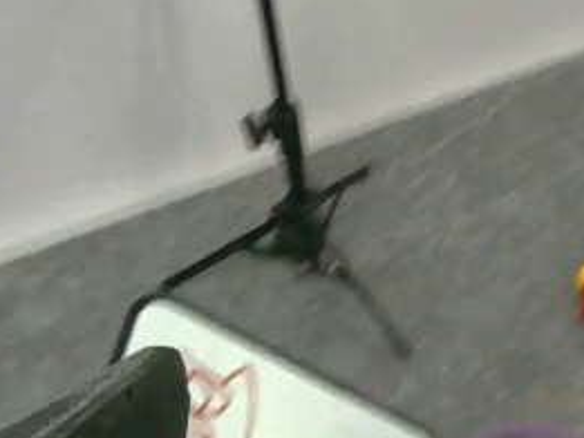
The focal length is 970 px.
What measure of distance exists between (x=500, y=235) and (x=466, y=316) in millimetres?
82

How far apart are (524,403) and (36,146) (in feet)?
1.299

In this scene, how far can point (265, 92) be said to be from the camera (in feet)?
2.603

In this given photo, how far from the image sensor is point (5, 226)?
777mm

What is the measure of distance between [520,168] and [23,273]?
387 millimetres

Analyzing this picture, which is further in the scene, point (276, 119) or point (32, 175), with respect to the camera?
point (32, 175)

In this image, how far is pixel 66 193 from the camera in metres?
0.783

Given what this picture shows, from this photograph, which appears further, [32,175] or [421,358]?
[32,175]

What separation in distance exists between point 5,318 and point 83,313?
5.5 centimetres

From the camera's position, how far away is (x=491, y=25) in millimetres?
828

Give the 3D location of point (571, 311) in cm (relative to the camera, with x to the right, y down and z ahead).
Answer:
(19.9, 6.6, 66.6)

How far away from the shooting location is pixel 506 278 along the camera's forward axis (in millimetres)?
695

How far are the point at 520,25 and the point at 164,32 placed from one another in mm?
313

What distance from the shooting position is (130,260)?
2.475 feet

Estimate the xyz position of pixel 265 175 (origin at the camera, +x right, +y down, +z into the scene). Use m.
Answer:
(-0.017, -0.035, 0.800)

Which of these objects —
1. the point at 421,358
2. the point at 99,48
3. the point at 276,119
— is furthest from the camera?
the point at 99,48

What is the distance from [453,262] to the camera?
71.1 cm

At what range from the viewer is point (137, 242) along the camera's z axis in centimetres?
76.6

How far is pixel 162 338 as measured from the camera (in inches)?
19.87

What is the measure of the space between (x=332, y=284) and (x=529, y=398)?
17.0cm

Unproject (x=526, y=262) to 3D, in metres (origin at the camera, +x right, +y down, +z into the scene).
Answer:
(0.175, 0.032, 0.702)

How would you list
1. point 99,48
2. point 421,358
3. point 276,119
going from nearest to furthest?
point 276,119 → point 421,358 → point 99,48
